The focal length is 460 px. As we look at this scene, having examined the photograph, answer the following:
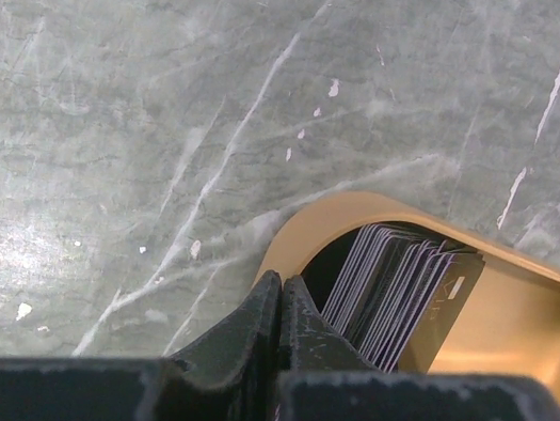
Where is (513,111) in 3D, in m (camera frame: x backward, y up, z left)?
(-0.199, 0.044, -0.103)

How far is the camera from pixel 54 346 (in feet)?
0.600

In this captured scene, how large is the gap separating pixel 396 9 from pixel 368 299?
11.3 centimetres

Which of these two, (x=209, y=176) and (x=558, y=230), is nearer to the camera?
(x=209, y=176)

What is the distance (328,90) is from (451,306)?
0.363 feet

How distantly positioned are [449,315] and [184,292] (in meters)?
0.119

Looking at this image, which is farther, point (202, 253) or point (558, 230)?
point (558, 230)

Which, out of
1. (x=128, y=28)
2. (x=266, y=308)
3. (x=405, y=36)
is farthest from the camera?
(x=405, y=36)

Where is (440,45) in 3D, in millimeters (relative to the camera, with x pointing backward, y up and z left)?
(-183, 66, -64)

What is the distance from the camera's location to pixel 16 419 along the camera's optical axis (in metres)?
0.032

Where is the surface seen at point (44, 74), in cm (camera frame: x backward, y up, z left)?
(-15.6, 4.5, 7.7)

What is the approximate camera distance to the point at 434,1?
7.01 inches

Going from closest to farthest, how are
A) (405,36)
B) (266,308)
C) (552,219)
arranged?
1. (266,308)
2. (405,36)
3. (552,219)

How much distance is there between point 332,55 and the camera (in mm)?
175

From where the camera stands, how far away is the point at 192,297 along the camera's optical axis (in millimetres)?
190

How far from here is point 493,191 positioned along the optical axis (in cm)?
20.9

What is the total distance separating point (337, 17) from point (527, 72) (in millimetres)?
90

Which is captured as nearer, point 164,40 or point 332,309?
point 164,40

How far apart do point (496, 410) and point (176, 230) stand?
0.160m

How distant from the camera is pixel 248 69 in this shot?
0.557 feet

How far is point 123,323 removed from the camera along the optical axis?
0.186 metres

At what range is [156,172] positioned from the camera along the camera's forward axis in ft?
0.567

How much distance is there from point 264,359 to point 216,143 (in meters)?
0.110
